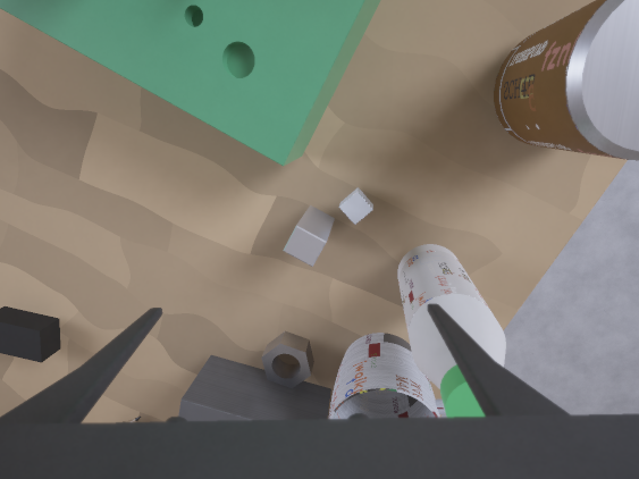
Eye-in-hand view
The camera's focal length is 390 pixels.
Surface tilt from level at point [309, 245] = 0°
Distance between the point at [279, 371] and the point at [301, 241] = 14.5 cm
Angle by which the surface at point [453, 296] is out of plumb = 0°
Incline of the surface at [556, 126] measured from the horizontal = 90°
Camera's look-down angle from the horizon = 72°
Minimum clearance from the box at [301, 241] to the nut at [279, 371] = 9.1 cm
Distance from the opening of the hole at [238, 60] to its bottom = 0.7 cm
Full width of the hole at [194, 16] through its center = 1.0 cm
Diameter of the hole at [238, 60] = 1.8 cm
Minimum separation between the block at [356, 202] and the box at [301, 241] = 1.2 cm
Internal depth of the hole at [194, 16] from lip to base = 0.9 cm
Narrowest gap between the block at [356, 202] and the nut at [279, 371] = 11.5 cm
